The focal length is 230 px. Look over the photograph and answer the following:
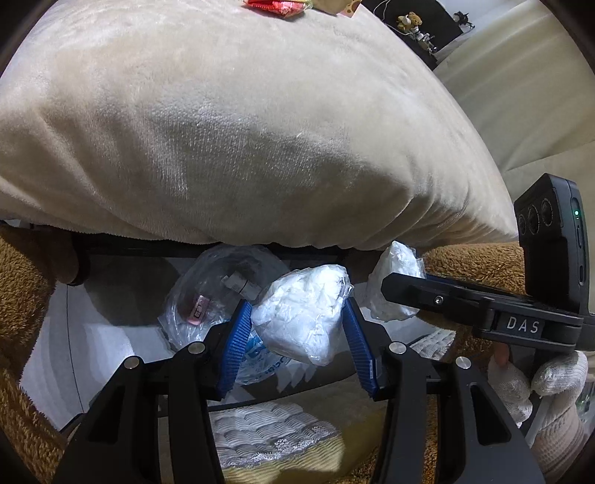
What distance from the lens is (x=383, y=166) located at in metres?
0.148

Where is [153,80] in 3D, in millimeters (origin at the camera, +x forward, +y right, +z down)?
(68, -67, -77)

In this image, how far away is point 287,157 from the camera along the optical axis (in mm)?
122

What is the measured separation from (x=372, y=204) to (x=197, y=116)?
0.479 feet

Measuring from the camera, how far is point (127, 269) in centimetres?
40.1

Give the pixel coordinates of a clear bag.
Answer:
(208, 294)

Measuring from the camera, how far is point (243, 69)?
0.298 ft

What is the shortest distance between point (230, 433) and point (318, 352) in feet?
0.946

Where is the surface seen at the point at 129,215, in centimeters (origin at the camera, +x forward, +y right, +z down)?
(12.4, -11.5, -2.3)

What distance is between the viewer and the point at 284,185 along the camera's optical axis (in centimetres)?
14.2

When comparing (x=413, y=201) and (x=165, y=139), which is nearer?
(x=165, y=139)

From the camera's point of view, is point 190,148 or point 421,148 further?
point 421,148

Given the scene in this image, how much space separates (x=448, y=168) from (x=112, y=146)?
27.7cm

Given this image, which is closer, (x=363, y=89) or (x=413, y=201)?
(x=363, y=89)

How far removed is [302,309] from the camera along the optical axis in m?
0.112

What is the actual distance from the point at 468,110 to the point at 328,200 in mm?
1814

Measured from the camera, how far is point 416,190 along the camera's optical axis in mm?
177

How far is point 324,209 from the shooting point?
177 millimetres

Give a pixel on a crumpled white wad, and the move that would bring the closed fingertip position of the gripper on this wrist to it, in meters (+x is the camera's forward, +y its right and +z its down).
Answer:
(301,317), offset (-0.021, 0.002, -0.001)
